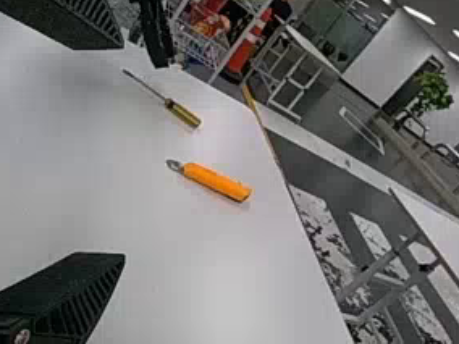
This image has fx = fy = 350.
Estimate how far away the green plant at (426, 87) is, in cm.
709.0
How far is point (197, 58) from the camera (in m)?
1.468
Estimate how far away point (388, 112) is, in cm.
744.4
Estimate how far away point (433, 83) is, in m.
7.006
